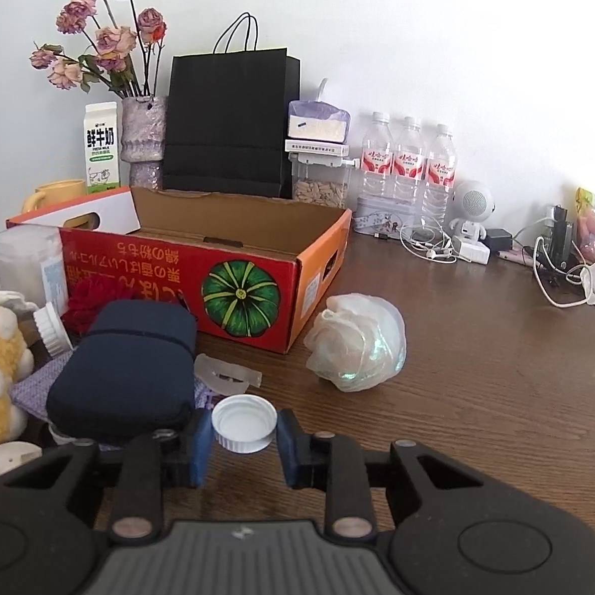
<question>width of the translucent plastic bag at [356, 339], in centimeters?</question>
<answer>6 centimeters</answer>
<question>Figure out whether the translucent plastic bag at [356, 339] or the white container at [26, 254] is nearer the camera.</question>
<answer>The translucent plastic bag</answer>
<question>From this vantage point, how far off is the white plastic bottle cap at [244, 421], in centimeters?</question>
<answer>13 centimeters</answer>
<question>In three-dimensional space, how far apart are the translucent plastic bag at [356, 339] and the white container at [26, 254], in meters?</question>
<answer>0.23 meters</answer>
